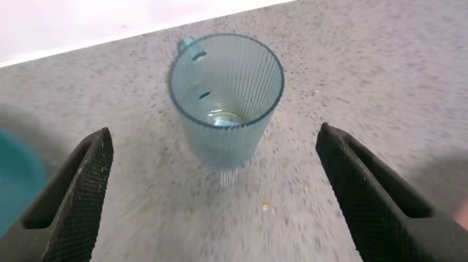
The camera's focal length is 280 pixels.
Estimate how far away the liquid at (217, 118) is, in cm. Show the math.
True size ≈ 4.1 cm
Endpoints: (204, 118), (242, 118)
Size in the image = 242 - 204 = 38 px
Depth = focal length * true size / size in the image = 280 * 4.1 / 38 = 30.2 cm
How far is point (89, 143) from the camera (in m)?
0.105
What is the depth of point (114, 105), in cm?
33.4
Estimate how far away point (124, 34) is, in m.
0.372
